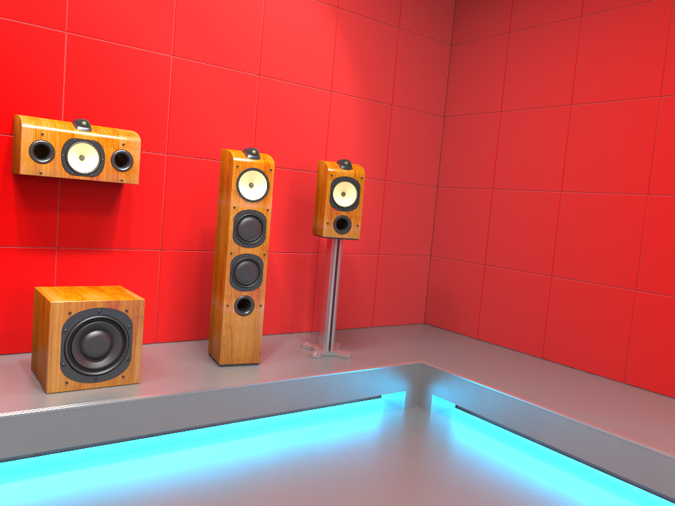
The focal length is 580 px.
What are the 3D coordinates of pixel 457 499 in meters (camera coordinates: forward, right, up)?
(2.20, 0.45, -0.93)

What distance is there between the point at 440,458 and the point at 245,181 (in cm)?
153

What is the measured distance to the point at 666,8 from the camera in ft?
9.71

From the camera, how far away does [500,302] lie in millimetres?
3752

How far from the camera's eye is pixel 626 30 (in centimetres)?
313

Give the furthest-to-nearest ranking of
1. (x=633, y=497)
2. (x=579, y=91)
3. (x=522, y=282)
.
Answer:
(x=522, y=282), (x=579, y=91), (x=633, y=497)

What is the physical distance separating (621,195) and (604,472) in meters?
1.43

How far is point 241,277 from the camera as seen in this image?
9.10 ft

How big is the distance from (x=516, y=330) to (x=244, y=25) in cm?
242

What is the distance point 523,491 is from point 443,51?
2.95m

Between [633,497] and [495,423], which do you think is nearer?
[633,497]

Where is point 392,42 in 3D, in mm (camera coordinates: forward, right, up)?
(3818, 359, 1376)

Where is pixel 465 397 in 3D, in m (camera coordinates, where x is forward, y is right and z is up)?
(2.94, 0.64, -0.73)

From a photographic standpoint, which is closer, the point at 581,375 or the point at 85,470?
the point at 85,470

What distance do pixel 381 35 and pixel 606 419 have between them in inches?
103

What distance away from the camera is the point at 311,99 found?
3.50 meters

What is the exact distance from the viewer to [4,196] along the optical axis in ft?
8.59

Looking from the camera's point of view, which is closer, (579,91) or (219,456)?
(219,456)

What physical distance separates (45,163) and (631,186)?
2862 mm

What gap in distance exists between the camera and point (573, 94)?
3369mm

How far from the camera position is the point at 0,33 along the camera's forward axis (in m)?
2.54

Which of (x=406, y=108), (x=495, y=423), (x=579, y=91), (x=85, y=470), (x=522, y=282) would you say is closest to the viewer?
(x=85, y=470)

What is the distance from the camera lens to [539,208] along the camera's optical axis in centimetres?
353
